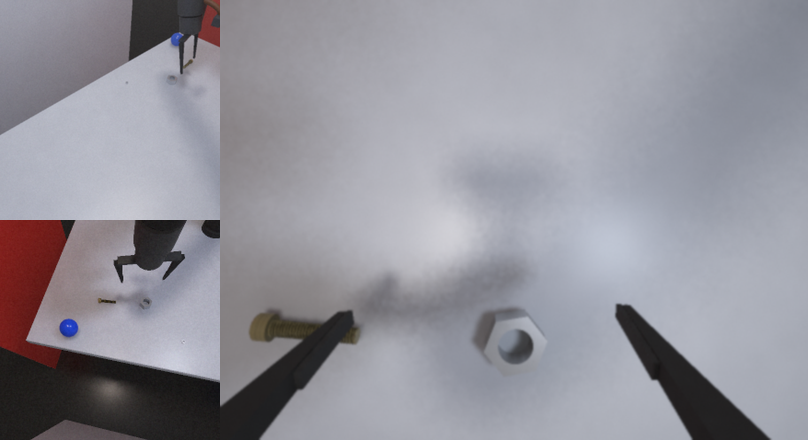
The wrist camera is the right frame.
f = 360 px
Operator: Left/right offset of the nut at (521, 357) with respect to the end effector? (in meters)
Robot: 0.017 meters to the right
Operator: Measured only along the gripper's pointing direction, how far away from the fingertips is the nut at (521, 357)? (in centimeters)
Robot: approximately 5.1 centimeters
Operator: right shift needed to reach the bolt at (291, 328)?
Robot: no
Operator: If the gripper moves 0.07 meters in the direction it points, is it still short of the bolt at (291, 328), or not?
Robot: no
